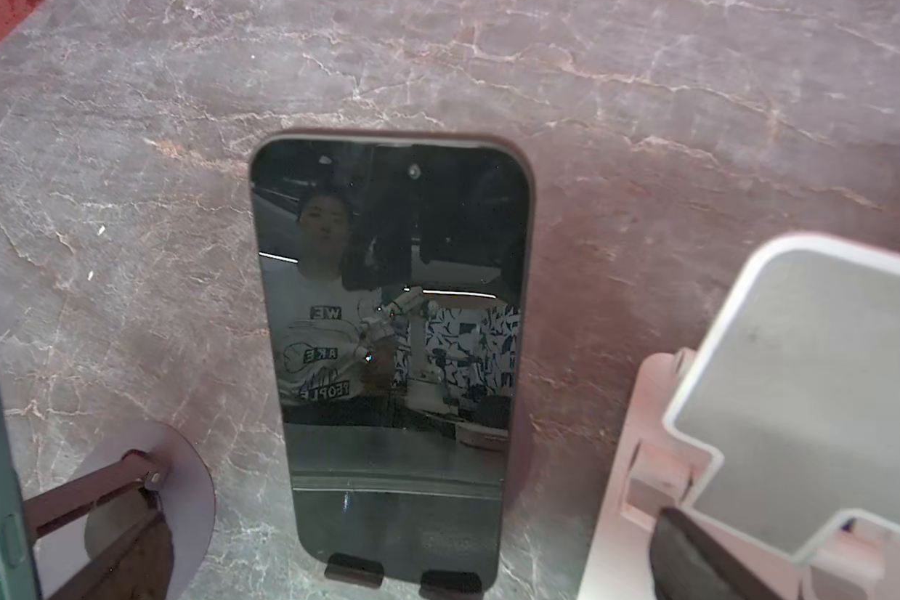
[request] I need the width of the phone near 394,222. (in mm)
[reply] 70 mm
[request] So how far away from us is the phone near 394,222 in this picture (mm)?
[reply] 120 mm
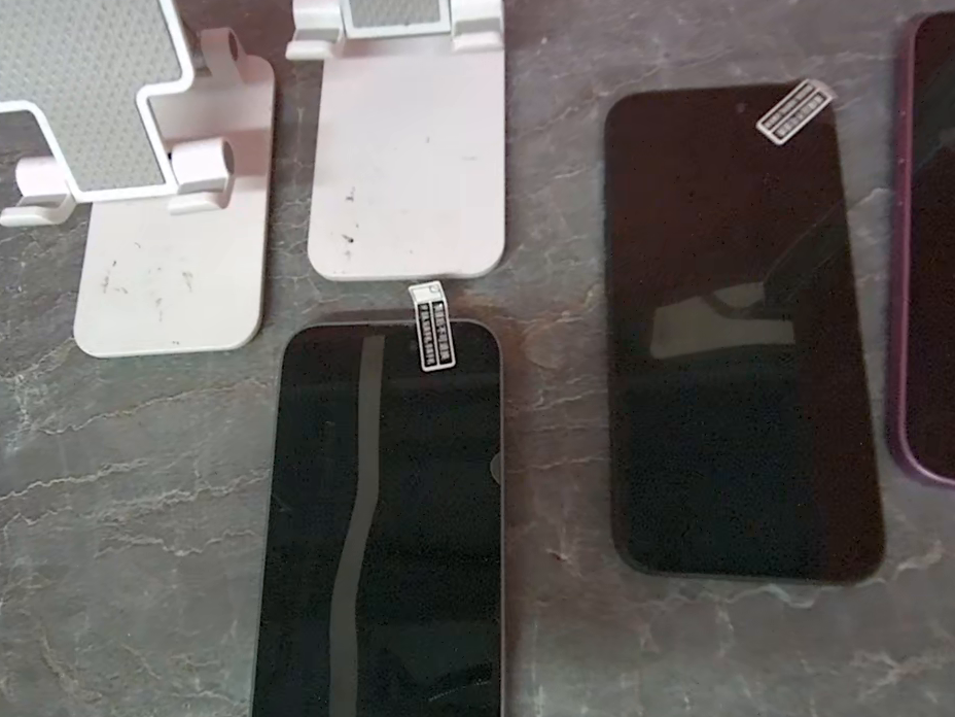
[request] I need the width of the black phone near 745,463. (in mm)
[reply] 71 mm
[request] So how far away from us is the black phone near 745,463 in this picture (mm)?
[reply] 197 mm
